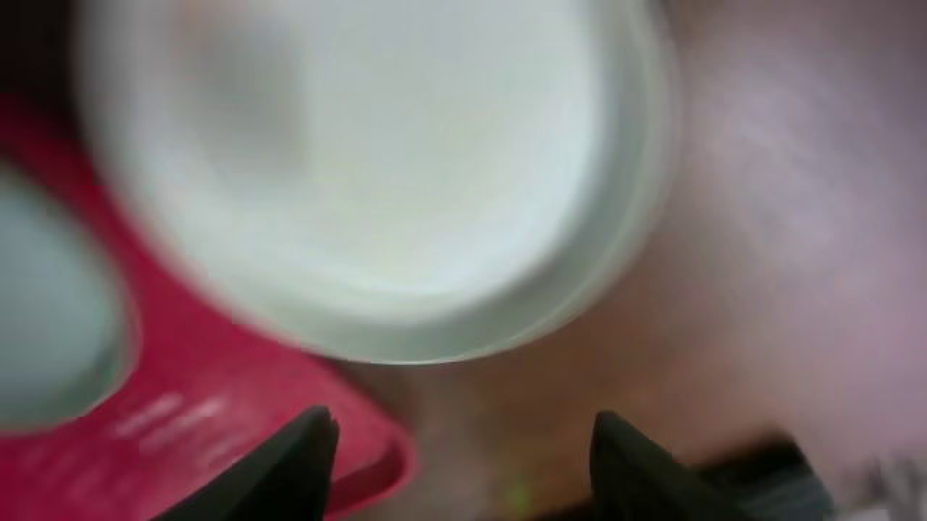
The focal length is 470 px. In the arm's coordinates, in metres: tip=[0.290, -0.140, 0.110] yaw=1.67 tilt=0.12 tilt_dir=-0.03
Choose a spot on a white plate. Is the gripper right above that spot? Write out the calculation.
White plate: at (394, 194)
Going straight down, the gripper lands at: (465, 195)
Error right in the image ≈ -0.029 m
Error up in the image ≈ 0.001 m
Image right, in the arm's axes = (cos(yaw), sin(yaw)) = (cos(1.67), sin(1.67)) = (-0.099, 0.995)
Image up, in the arm's axes = (-sin(yaw), cos(yaw)) = (-0.995, -0.099)
Move = error right × image right + error up × image up = -0.029 × (-0.099, 0.995) + 0.001 × (-0.995, -0.099) = (0.002, -0.029) m
Goal = tip + move = (0.290, -0.140) + (0.002, -0.029) = (0.292, -0.169) m
Length of the move = √(0.002² + (-0.029)²) = 0.029 m
Lined up (within 0.02 m)? 0.029 ≥ 0.02, so no
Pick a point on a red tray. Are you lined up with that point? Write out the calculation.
Red tray: at (220, 385)
Going straight down, the gripper lands at: (465, 195)
Error right in the image ≈ -0.134 m
Error up in the image ≈ -0.117 m
Image right, in the arm's axes = (cos(yaw), sin(yaw)) = (cos(1.67), sin(1.67)) = (-0.099, 0.995)
Image up, in the arm's axes = (-sin(yaw), cos(yaw)) = (-0.995, -0.099)
Move = error right × image right + error up × image up = -0.134 × (-0.099, 0.995) + (-0.117) × (-0.995, -0.099) = (0.130, -0.122) m
Goal = tip + move = (0.290, -0.140) + (0.130, -0.122) = (0.420, -0.262) m
Length of the move = √(0.130² + (-0.122)²) = 0.178 m
Lined up (within 0.02 m)? 0.178 ≥ 0.02, so no
